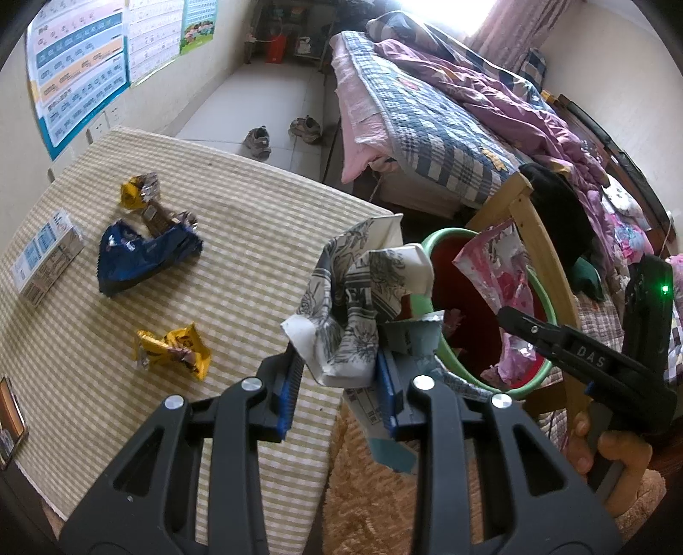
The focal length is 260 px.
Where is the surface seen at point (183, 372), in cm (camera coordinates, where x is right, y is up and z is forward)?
(-13.6, -9.0, 18.6)

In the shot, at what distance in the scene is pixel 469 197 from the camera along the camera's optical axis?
50.0 cm

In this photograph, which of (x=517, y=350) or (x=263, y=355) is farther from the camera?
(x=263, y=355)

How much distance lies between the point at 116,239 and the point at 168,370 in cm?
13.6

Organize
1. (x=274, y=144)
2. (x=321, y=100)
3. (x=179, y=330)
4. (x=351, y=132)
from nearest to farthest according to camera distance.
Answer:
(x=179, y=330)
(x=351, y=132)
(x=274, y=144)
(x=321, y=100)

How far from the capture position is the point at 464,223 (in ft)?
1.857

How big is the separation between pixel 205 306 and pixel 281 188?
178 mm

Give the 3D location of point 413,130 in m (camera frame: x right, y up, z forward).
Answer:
(0.134, 0.251, 0.420)

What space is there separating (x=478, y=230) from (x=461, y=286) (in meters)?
0.158

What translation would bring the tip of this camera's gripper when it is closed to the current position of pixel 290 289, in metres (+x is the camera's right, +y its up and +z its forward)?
(-0.049, 0.014, 0.127)

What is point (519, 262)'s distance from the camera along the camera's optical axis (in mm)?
196

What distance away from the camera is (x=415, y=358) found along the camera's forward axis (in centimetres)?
10.8

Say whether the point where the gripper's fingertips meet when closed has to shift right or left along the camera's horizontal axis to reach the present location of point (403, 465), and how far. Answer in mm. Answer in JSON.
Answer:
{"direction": "right", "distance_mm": 31}

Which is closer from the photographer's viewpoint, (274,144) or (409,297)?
(409,297)

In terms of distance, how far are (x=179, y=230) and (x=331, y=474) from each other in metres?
0.248

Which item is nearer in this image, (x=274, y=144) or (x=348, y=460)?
(x=348, y=460)

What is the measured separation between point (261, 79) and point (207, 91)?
487 millimetres

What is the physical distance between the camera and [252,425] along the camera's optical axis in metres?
0.063

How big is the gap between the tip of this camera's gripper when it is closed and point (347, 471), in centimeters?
12.3

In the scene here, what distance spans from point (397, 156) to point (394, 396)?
0.413 meters

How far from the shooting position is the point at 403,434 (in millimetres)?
63

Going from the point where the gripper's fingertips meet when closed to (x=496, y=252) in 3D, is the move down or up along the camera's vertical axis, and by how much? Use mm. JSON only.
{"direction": "up", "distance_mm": 49}

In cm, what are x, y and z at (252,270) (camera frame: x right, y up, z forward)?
(-8.9, -0.2, 25.6)

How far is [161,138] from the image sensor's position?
1.040ft

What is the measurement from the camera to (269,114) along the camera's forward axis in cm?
120.5

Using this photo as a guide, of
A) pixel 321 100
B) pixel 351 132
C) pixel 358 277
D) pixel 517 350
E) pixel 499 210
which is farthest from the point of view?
pixel 321 100

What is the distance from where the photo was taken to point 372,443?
0.335 ft
